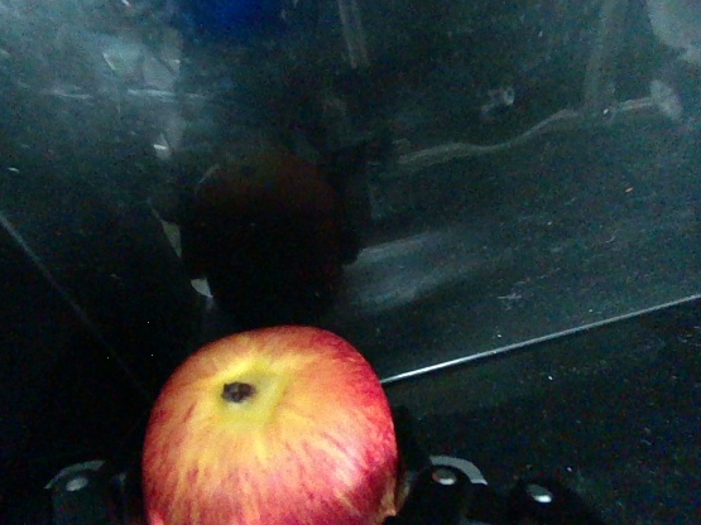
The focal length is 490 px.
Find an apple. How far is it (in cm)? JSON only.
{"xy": [270, 444], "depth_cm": 11.0}
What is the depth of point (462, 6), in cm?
12.5
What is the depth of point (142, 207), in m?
0.15
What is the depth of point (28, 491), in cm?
12.6
